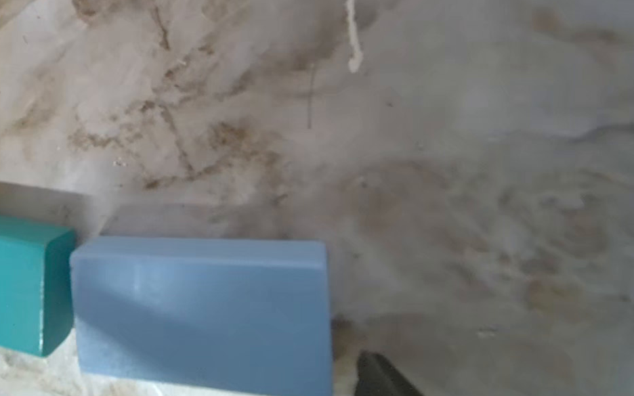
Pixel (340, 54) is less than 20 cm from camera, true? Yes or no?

yes

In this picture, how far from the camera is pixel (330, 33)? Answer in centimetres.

~10.5 cm

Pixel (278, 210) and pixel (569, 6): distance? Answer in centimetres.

~6.9 cm

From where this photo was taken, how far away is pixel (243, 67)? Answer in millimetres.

~106 mm

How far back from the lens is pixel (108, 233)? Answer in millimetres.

~116 mm

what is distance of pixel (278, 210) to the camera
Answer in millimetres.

~113 mm

